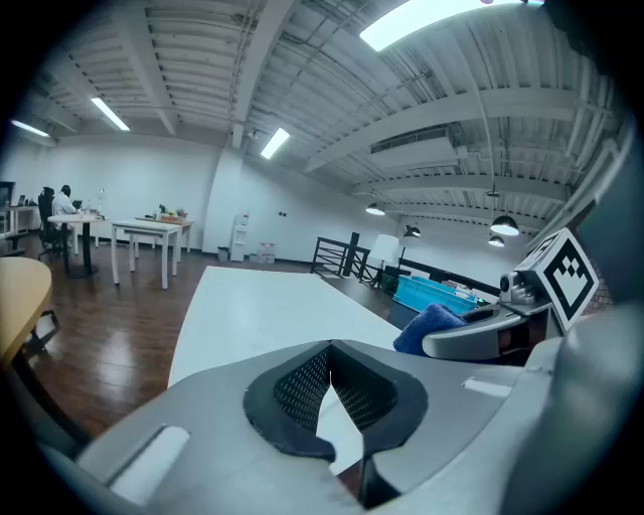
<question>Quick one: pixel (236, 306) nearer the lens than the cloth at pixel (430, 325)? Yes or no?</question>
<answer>No.</answer>
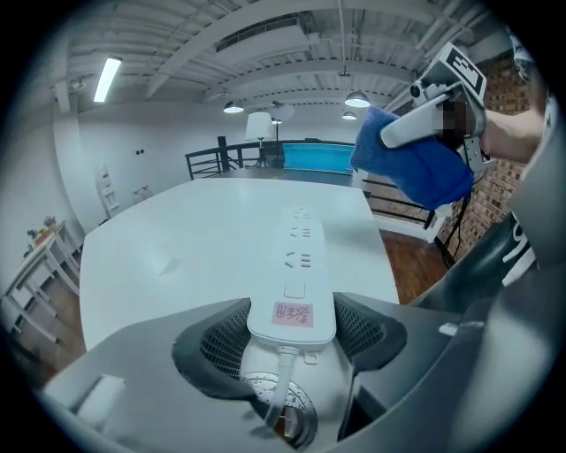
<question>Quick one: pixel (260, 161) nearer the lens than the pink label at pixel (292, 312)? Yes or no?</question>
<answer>No.</answer>
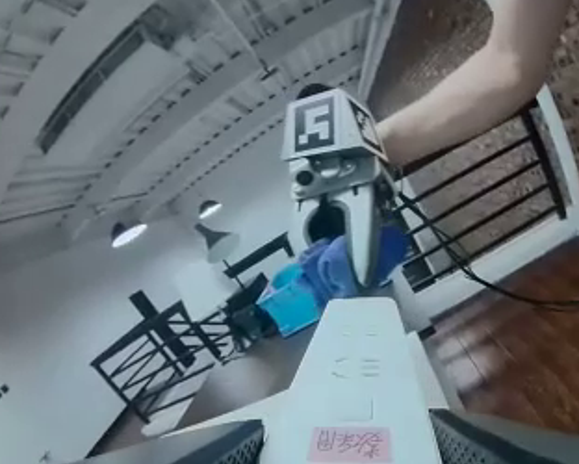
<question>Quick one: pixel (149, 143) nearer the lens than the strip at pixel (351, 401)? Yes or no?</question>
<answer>No.</answer>
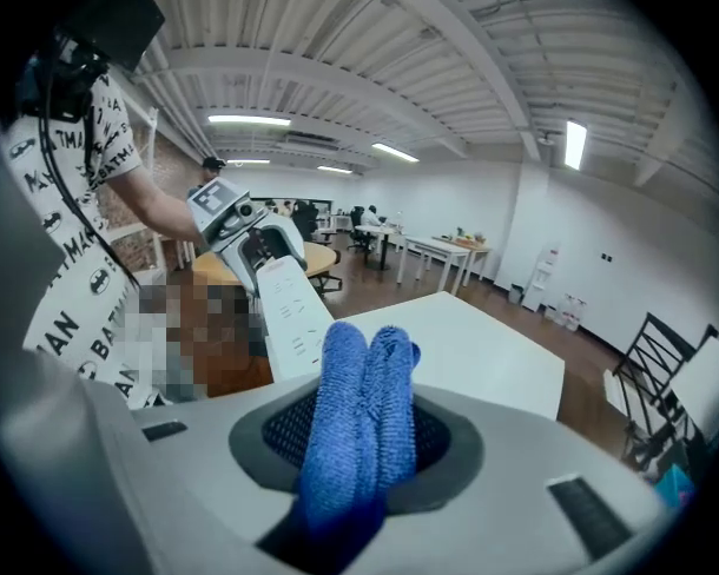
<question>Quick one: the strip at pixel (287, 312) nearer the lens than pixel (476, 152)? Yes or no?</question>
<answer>Yes.</answer>
